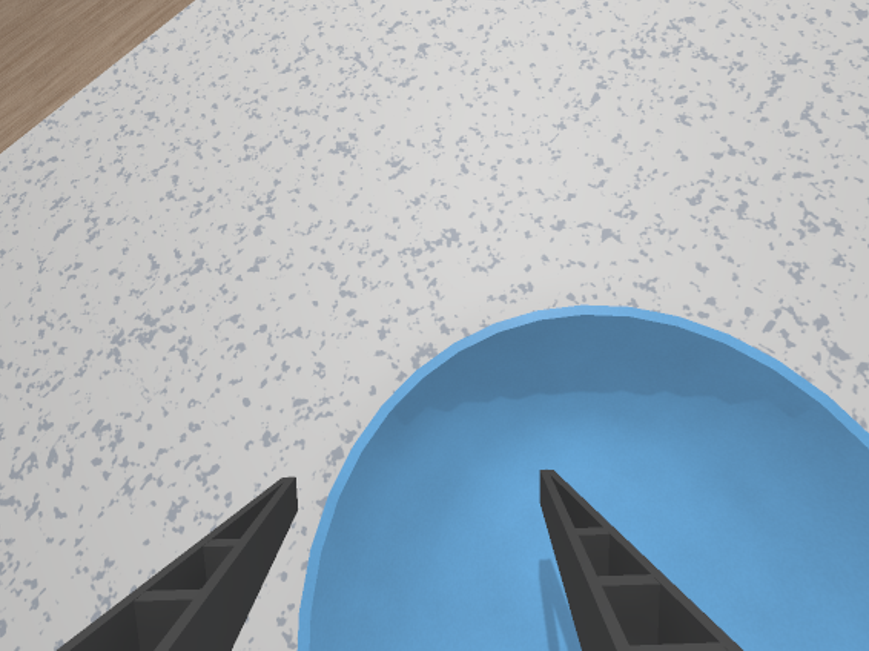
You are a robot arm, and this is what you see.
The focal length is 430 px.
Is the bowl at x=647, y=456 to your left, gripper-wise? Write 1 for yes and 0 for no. 0
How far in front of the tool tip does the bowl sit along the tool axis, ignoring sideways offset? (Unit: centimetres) 2.6 centimetres.
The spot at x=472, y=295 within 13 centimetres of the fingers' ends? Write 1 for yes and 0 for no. 1
